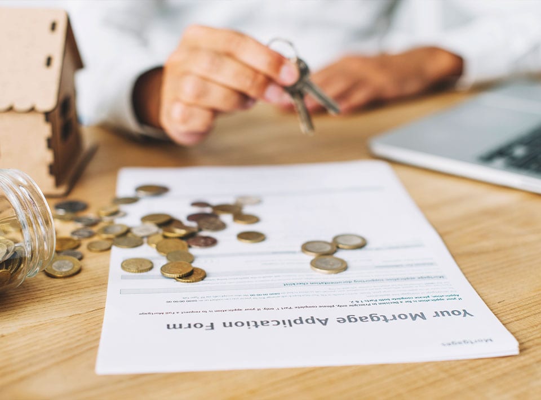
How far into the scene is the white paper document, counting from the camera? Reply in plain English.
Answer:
The depth is 49.6 centimeters.
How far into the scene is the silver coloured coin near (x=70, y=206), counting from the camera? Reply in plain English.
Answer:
The depth is 59.6 centimeters.
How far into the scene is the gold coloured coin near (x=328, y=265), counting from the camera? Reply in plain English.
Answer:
The depth is 51.4 centimeters.
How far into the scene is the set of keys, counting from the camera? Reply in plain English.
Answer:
The depth is 66.0 centimeters.
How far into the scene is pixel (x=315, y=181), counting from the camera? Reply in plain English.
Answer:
The depth is 65.7 centimeters.
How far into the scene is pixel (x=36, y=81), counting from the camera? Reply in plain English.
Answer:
The depth is 59.0 centimeters.
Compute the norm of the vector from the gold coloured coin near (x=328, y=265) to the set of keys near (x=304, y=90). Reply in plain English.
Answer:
They're about 19.3 centimeters apart.
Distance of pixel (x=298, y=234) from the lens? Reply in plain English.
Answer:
It's roughly 55.9 centimeters from the lens.
